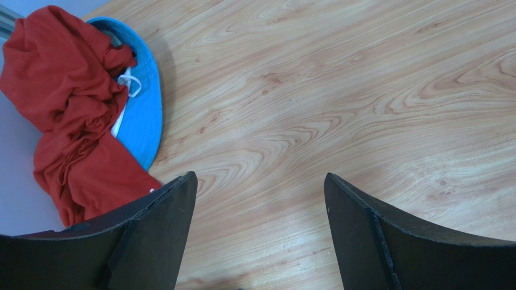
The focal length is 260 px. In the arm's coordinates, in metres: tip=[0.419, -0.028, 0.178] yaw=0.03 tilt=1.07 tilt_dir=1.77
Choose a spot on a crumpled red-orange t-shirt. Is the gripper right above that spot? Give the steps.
Crumpled red-orange t-shirt: at (67, 115)
Where the gripper would land: (300, 187)
Gap right in the image ≈ -0.264 m
Gap up in the image ≈ 0.079 m
Image right, in the arm's axes = (cos(yaw), sin(yaw)) = (cos(0.03), sin(0.03)) = (1.000, 0.030)
Image up, in the arm's axes = (-sin(yaw), cos(yaw)) = (-0.030, 1.000)
Move = gap right × image right + gap up × image up = -0.264 × (1.000, 0.030) + 0.079 × (-0.030, 1.000) = (-0.266, 0.071) m
Goal = tip + move = (0.419, -0.028) + (-0.266, 0.071) = (0.153, 0.043) m
Distance to move = √((-0.266)² + 0.071²) = 0.275 m
Lined up (within 0.02 m)? 0.275 ≥ 0.02, so no
